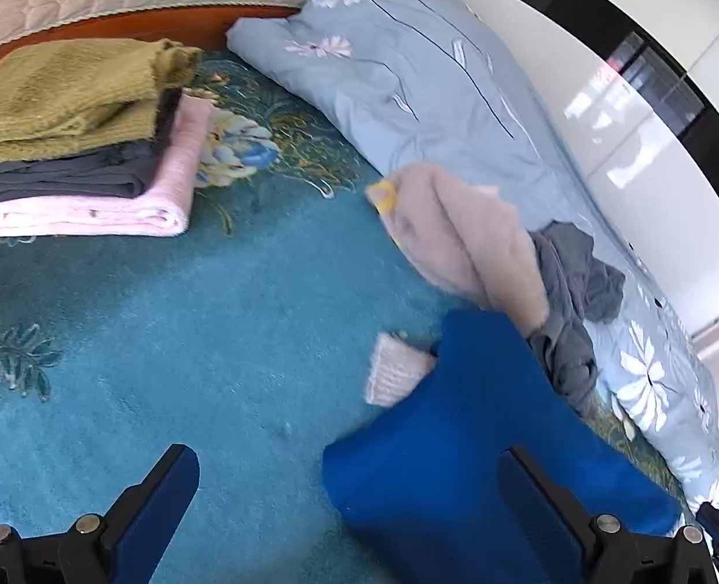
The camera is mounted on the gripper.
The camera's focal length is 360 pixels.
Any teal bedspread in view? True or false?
true
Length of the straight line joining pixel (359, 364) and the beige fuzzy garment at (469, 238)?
18.6 cm
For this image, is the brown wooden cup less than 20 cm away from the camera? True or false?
I'd need a view that shows the brown wooden cup, and this one doesn't.
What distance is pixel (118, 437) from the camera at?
20.1 cm
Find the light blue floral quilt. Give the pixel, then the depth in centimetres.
(422, 70), 63.1 cm
